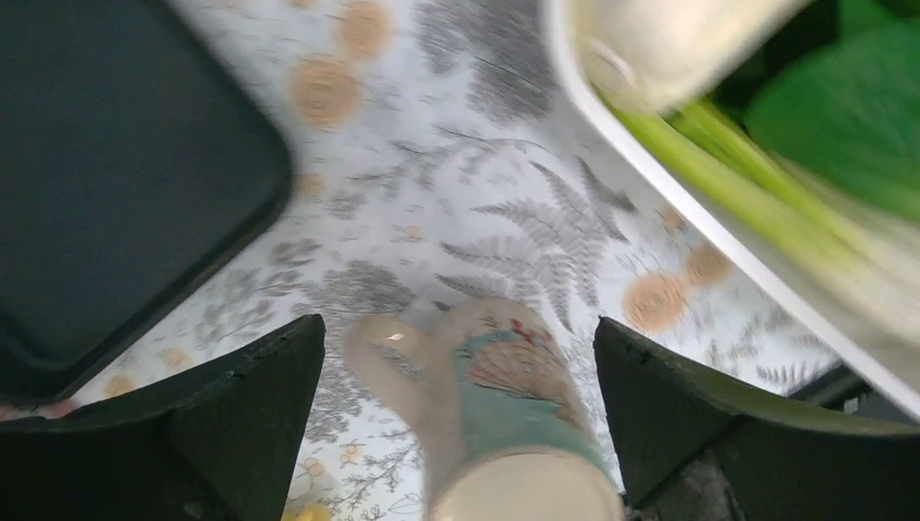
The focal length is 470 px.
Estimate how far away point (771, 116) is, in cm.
20.7
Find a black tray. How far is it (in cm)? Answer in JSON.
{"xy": [144, 157], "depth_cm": 26.5}
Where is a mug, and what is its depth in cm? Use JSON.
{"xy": [474, 382], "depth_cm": 20.6}
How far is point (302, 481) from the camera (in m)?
0.33
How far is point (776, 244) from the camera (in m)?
0.27
